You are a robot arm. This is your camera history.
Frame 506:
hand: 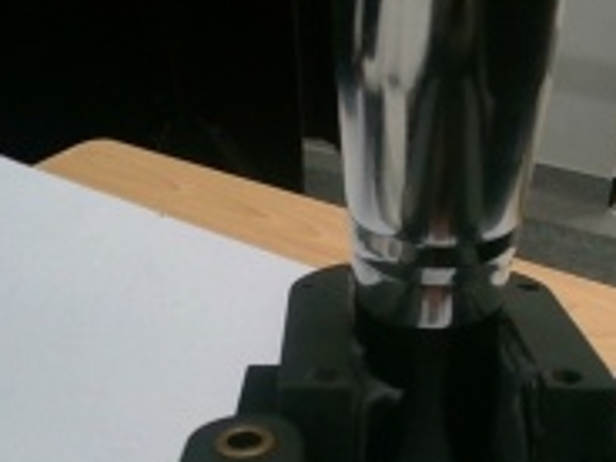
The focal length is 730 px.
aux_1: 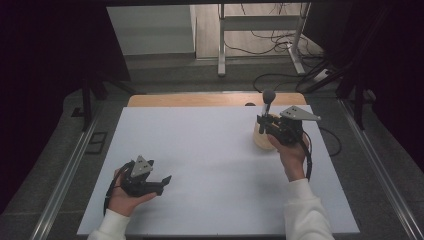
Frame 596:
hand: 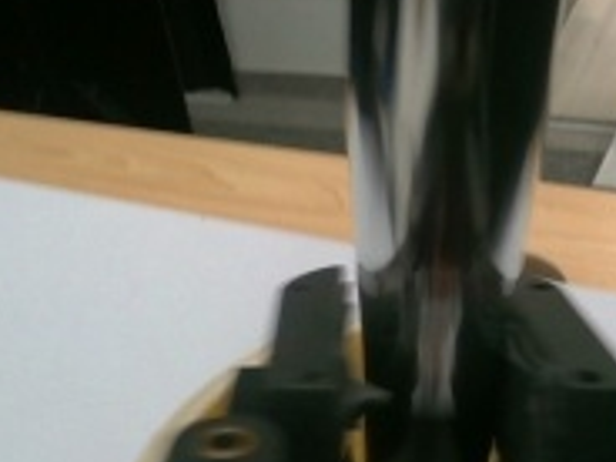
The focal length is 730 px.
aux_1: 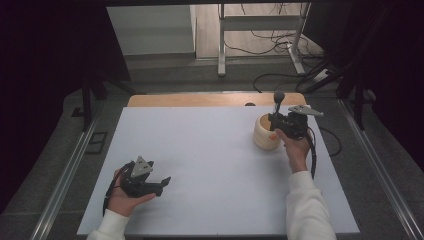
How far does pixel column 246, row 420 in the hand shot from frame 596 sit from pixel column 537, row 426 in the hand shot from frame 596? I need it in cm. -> 3 cm
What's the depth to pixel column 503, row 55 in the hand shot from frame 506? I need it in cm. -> 7 cm
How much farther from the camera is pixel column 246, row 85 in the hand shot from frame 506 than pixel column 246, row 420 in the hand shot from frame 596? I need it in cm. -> 141 cm
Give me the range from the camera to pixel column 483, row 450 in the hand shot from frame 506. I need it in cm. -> 9 cm
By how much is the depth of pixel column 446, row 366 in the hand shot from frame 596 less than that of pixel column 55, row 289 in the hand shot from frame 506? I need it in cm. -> 36 cm
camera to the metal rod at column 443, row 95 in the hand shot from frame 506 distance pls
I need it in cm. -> 7 cm
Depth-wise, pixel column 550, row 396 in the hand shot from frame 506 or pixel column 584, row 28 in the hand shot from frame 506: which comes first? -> Pixel column 550, row 396 in the hand shot from frame 506
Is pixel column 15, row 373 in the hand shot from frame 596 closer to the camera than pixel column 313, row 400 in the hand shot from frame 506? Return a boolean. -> False
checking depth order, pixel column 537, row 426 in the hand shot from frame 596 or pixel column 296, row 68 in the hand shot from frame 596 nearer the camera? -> Pixel column 537, row 426 in the hand shot from frame 596
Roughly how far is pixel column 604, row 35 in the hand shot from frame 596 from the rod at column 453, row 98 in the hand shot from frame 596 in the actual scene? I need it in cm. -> 217 cm
